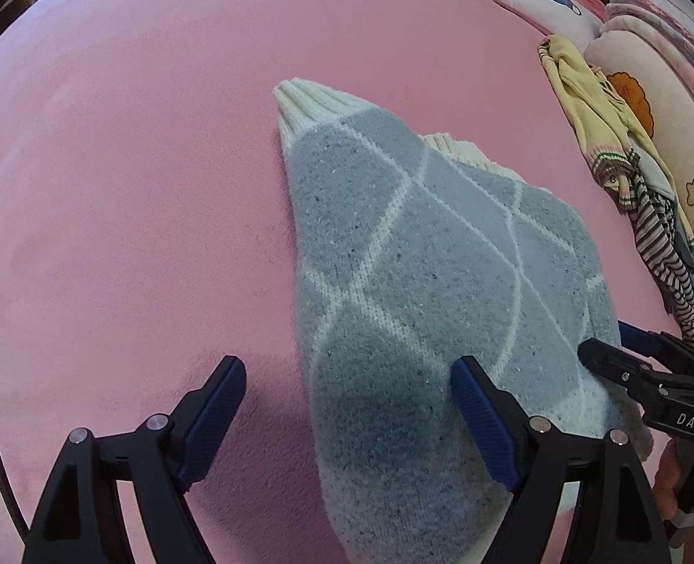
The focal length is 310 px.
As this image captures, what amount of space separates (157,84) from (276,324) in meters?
0.225

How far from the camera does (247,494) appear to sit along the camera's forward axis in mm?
132

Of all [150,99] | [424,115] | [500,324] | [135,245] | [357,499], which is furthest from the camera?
[424,115]

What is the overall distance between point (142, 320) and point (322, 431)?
114 mm

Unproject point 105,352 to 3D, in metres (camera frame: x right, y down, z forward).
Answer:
(-0.136, 0.040, 0.130)

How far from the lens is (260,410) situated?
0.147 meters

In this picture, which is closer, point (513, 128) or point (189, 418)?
point (189, 418)

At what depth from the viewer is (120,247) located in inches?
5.76

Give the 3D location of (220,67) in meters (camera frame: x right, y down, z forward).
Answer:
(-0.108, -0.184, 0.198)

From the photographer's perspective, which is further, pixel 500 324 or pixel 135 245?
pixel 135 245

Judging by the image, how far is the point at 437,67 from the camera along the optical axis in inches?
10.75

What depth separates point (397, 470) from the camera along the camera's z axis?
0.318 ft

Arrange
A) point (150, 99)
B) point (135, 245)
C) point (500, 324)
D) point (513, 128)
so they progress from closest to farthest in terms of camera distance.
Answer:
point (500, 324) < point (135, 245) < point (150, 99) < point (513, 128)

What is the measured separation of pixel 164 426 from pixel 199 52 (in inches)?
11.66

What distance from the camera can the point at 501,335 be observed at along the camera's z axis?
119 millimetres

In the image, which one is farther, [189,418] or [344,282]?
[344,282]

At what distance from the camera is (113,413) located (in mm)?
122

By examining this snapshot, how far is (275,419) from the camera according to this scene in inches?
5.82

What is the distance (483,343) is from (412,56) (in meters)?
0.315

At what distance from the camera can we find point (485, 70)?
30.8cm

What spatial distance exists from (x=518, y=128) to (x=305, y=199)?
0.304 meters

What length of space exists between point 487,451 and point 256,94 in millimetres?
257

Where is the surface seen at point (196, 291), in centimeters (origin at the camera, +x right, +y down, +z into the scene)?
(-8.2, 0.5, 15.3)
